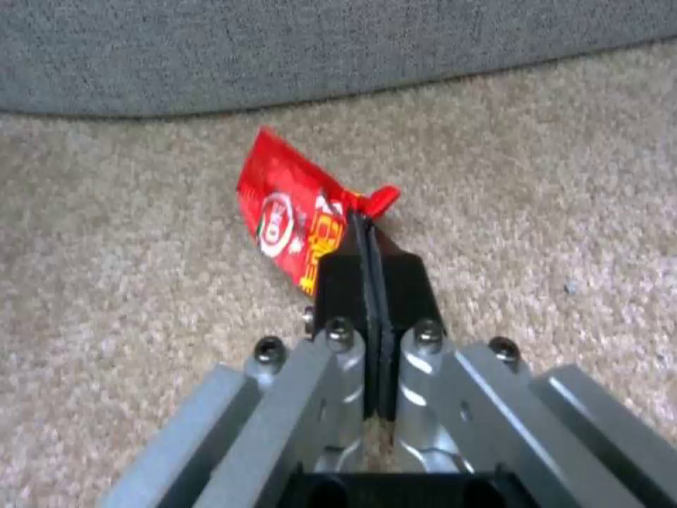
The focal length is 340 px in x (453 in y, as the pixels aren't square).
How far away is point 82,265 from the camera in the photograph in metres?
0.15

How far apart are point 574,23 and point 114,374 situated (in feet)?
0.77

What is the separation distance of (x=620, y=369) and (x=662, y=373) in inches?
0.52

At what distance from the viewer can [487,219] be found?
0.476 ft

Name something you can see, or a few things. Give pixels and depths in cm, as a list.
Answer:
- red snack wrapper (290, 219): 13.5 cm

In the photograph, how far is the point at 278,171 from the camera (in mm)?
139

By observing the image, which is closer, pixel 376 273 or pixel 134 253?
pixel 376 273

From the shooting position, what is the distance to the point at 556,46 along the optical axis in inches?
6.85

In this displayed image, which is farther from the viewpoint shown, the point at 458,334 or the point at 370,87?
the point at 370,87

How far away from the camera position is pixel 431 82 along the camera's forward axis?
18.2 centimetres

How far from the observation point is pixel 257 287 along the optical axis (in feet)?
0.45

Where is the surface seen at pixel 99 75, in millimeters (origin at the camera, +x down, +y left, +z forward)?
(-65, 116, 165)

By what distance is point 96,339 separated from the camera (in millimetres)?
132

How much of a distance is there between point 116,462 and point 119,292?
0.168 feet

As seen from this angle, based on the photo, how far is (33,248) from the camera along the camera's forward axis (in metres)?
0.15

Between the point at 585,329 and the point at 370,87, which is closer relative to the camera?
the point at 585,329

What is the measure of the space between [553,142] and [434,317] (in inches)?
4.24

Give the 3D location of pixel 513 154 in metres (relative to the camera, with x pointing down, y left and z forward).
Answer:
(-0.035, -0.081, 0.159)
